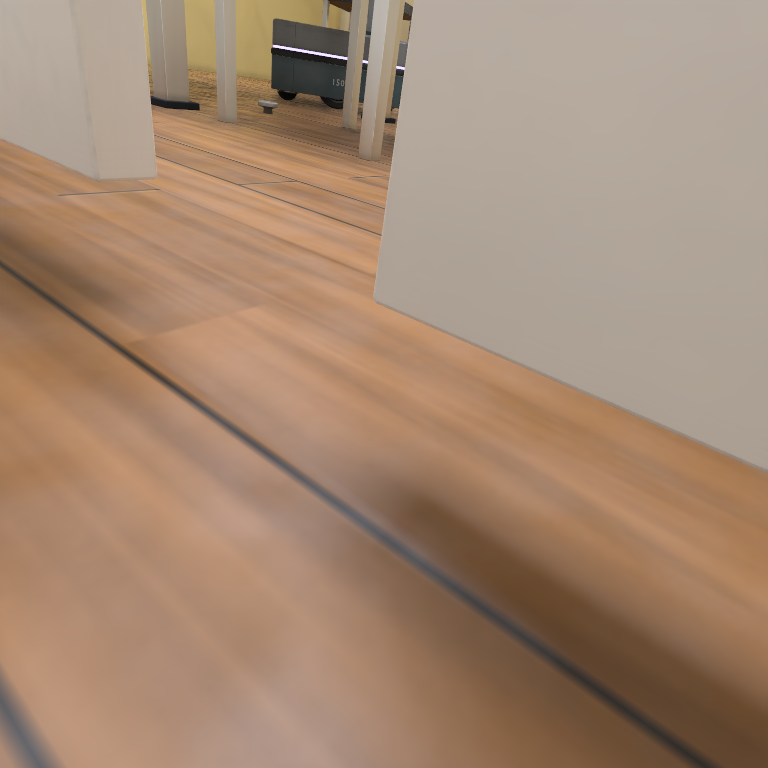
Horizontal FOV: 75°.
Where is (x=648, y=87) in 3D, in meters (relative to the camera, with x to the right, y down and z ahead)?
(0.049, -0.054, 0.091)

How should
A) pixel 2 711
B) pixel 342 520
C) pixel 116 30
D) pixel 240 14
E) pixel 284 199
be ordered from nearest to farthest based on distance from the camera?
pixel 2 711
pixel 342 520
pixel 116 30
pixel 284 199
pixel 240 14

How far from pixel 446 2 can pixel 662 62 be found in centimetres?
4.8

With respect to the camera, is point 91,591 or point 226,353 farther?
point 226,353

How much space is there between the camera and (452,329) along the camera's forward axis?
0.443 ft

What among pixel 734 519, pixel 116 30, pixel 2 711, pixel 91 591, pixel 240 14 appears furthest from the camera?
pixel 240 14

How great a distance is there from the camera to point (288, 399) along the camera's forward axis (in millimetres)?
206

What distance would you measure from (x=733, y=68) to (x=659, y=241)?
29 millimetres

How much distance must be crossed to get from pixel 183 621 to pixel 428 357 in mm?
169

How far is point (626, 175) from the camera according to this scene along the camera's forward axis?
0.322 ft

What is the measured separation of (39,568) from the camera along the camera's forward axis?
0.415 ft

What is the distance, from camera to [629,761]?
0.108 m

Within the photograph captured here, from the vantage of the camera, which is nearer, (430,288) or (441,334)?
(430,288)

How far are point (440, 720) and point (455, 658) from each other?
0.015 m

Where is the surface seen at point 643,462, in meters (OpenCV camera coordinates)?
(0.106, 0.032, 0.204)

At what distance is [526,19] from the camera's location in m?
0.099

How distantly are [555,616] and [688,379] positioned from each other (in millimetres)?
74

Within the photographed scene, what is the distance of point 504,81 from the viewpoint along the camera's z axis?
0.347 feet

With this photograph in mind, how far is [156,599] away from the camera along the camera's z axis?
0.406ft

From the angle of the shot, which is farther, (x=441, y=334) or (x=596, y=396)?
(x=441, y=334)

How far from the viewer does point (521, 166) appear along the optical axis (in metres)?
0.110

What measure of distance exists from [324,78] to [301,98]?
42.1cm

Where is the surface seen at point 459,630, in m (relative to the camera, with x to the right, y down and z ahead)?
(0.020, 0.064, 0.128)
